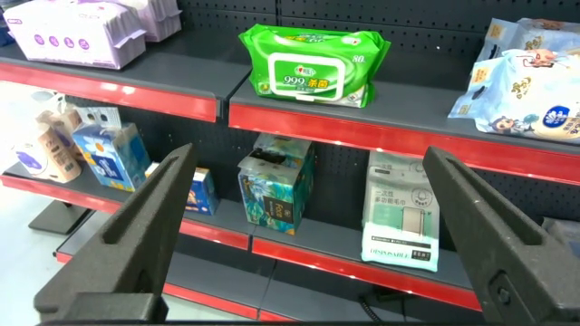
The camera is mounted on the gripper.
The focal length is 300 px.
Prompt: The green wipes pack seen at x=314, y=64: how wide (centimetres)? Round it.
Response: I'd say 11 centimetres.

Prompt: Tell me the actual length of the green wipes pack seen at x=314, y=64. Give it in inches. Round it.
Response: close to 7 inches

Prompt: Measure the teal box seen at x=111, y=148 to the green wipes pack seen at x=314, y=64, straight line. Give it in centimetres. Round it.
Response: Around 56 centimetres.

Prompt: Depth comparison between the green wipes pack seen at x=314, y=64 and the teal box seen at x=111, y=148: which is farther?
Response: Probably the teal box.

